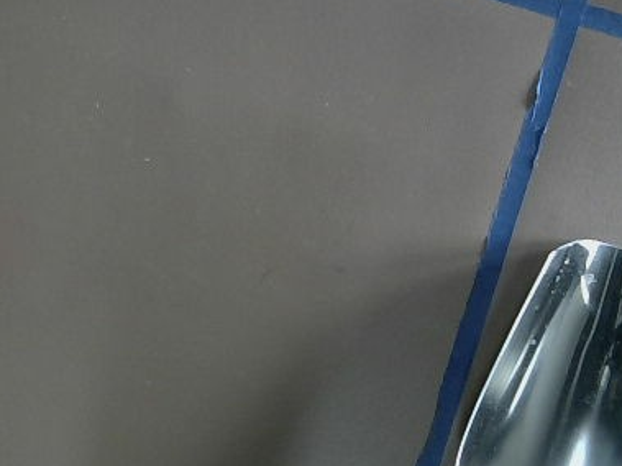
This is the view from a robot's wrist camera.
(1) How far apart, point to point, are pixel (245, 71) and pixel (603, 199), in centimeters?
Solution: 16.5 cm
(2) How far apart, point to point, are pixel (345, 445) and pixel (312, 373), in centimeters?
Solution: 3.4 cm
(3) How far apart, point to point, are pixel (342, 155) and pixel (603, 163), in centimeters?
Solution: 11.3 cm
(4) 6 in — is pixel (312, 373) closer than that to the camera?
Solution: no
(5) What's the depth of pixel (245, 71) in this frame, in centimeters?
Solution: 33.3 cm
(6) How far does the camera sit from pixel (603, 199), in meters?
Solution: 0.321 m
